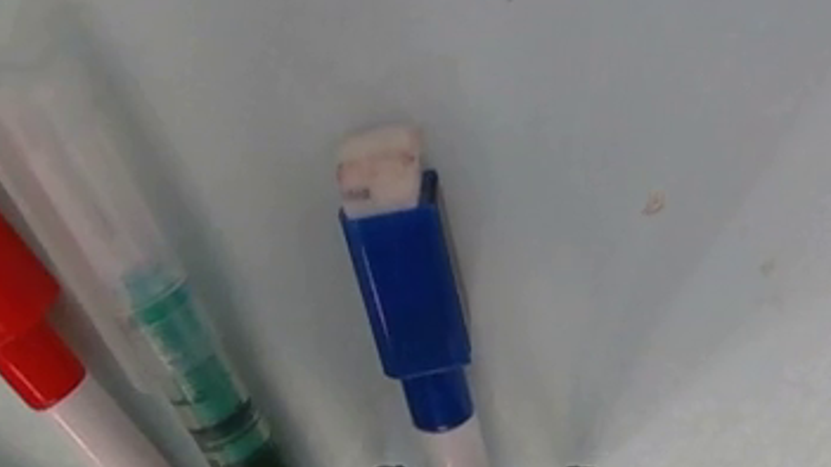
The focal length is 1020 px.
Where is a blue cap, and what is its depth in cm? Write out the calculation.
Location: (401, 254)
Edges: (367, 313), (457, 295)
Apparent span = √((457 - 367)² + (313 - 295)²) = 92 px
Real span ≈ 1.2 cm
Depth = focal length · real span / apparent span = 1020 · 1.2 / 92 = 13.3 cm
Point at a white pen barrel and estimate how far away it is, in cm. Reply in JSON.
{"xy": [455, 449], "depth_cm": 14.5}
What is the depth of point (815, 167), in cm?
13.3
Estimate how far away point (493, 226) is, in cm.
13.5
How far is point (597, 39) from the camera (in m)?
0.12
